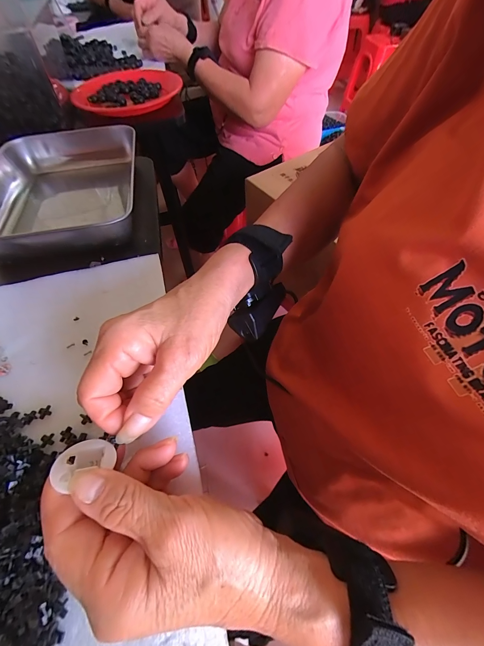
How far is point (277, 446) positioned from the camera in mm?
912

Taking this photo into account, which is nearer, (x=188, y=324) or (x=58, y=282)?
(x=188, y=324)

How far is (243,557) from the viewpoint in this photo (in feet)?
0.440

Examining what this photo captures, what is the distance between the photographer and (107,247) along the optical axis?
0.339 meters

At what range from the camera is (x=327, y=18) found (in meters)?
0.636

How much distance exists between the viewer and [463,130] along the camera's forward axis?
0.502 feet

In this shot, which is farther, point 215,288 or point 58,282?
point 58,282

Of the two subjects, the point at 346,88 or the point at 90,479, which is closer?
the point at 90,479

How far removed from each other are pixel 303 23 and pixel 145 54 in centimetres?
42.3

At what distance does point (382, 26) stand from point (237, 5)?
1.923m

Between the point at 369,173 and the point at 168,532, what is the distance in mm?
277

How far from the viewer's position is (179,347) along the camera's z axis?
17.3 cm

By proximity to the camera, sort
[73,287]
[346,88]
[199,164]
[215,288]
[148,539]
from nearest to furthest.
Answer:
[148,539] → [215,288] → [73,287] → [199,164] → [346,88]

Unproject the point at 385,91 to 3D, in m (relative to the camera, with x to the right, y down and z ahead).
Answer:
(0.117, -0.189, 0.227)

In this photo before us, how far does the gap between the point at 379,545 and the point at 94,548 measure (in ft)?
0.793

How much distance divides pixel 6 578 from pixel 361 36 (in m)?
3.034

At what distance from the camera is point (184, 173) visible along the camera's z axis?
1.188 metres

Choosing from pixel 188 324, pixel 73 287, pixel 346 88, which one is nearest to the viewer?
pixel 188 324

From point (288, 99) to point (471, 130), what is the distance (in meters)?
0.786

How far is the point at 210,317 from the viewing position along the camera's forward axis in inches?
7.45

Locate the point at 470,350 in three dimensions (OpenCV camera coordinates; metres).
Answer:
(0.116, 0.014, 0.141)

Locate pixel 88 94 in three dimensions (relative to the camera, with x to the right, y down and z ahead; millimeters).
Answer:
(-331, -492, 599)

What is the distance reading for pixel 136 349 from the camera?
0.172 m
